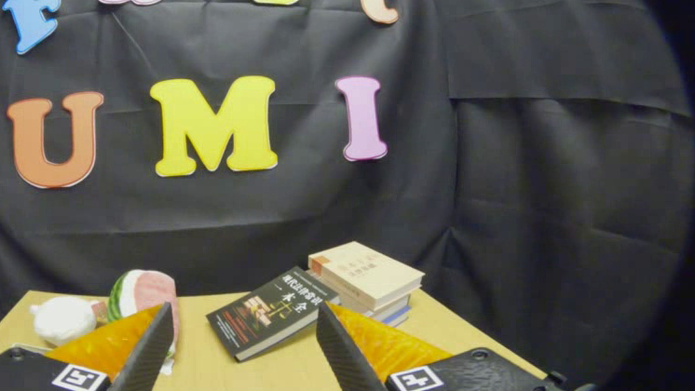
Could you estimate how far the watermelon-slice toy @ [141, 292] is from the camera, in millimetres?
469 millimetres.
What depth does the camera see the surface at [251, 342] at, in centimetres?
49.9 centimetres.
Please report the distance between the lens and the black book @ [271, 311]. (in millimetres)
574 millimetres.
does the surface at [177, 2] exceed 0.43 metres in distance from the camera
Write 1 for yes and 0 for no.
1
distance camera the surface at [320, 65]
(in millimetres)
849 millimetres.
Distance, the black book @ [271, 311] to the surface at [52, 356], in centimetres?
56.2 centimetres.
